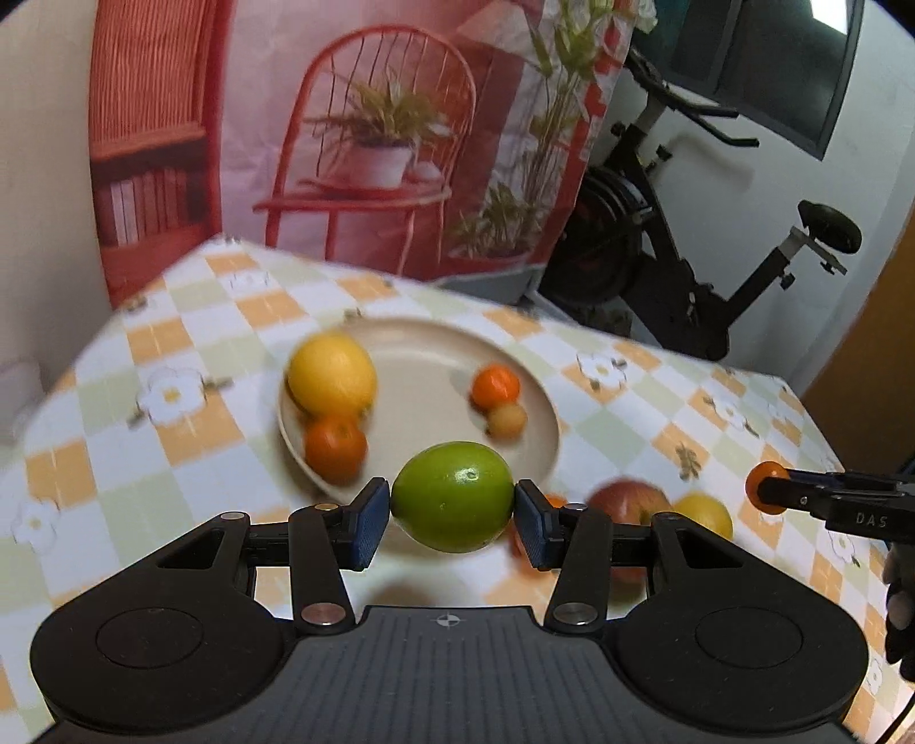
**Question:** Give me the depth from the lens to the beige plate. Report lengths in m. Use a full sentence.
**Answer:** Judging by eye, the beige plate is 0.327 m from the camera.

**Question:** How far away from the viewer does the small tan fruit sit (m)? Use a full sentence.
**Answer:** The small tan fruit lies at roughly 0.301 m from the camera.

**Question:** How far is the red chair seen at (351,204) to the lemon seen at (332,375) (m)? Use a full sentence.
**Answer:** As the crow flies, the red chair to the lemon is 0.637 m.

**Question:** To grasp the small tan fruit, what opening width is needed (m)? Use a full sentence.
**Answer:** The small tan fruit measures 0.030 m across.

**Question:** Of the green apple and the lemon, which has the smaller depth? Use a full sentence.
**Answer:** Of the green apple and the lemon, the one in front from the camera's view is the green apple.

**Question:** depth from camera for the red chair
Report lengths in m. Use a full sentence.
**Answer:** The red chair has a depth from the camera of 0.775 m.

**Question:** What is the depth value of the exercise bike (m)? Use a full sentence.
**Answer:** Judging by eye, the exercise bike is 1.179 m from the camera.

